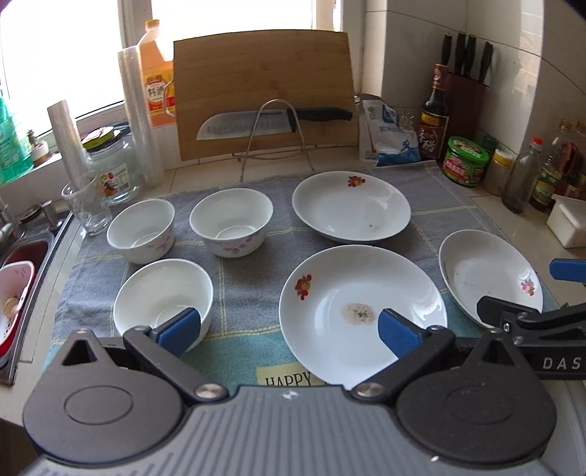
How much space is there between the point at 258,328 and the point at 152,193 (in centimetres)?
38.0

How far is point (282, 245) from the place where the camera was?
0.386 m

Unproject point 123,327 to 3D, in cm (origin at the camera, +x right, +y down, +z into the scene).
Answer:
(-16.7, 8.3, 23.2)

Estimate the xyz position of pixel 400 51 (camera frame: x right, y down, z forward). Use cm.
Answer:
(25.9, -45.2, 47.7)

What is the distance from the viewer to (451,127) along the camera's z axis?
0.522m

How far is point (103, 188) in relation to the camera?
44.4cm

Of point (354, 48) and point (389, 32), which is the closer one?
point (389, 32)

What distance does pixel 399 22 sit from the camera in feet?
1.389

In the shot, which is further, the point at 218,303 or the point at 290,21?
the point at 290,21

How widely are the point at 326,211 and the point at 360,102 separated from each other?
29.6cm

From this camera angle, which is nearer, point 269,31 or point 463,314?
point 463,314

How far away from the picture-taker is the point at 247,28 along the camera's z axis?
1.700 feet

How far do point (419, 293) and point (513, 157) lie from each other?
1.529 ft

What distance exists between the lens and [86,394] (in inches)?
1.89

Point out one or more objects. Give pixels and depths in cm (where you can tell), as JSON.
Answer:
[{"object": "cutting board", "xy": [264, 92], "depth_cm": 45.7}, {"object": "far-middle bowl", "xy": [231, 220], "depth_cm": 40.2}, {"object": "knife", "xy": [271, 121], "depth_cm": 47.4}, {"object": "glass", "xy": [88, 205]}, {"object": "grey-blue towel", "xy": [242, 271], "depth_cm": 35.2}, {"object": "sink", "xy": [38, 251]}]

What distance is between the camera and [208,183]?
513 millimetres

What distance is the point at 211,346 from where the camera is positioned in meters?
0.276

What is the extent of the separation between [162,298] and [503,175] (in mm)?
682
